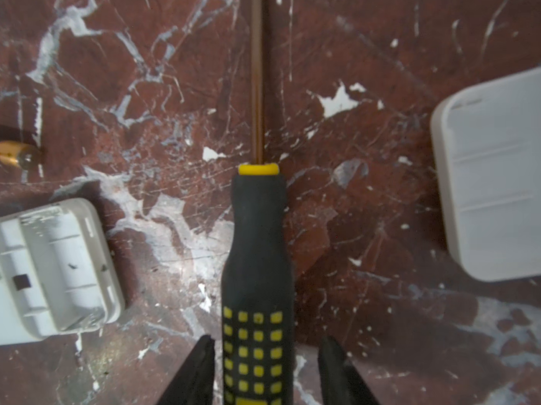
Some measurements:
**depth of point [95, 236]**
About 10.6 cm

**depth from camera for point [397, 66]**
About 8.6 cm

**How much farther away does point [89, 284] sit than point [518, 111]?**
About 3.4 cm

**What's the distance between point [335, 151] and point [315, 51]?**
About 3.3 cm

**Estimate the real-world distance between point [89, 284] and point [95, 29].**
About 9.9 cm

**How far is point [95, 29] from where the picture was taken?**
About 9.8 cm

